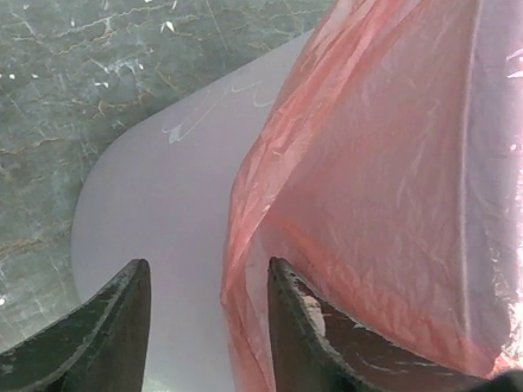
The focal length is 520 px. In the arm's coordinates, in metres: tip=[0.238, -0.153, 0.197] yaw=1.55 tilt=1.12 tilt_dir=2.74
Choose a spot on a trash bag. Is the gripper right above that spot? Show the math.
Trash bag: at (473, 182)
Spot straight below the gripper: (16, 265)
Offset right in the image ≈ 0.013 m
Offset up in the image ≈ 0.017 m
Image right, in the arm's axes = (cos(yaw), sin(yaw)) = (cos(1.55), sin(1.55)) = (0.021, 1.000)
Image up, in the arm's axes = (-sin(yaw), cos(yaw)) = (-1.000, 0.021)
Move = offset right · image right + offset up · image up = 0.013 · (0.021, 1.000) + 0.017 · (-1.000, 0.021) = (-0.017, 0.013) m
New position = tip + move = (0.238, -0.153) + (-0.017, 0.013) = (0.221, -0.140) m
Distance to move = √((-0.017)² + 0.013²) = 0.021 m
Lined up (within 0.02 m)? 0.021 ≥ 0.02, so no
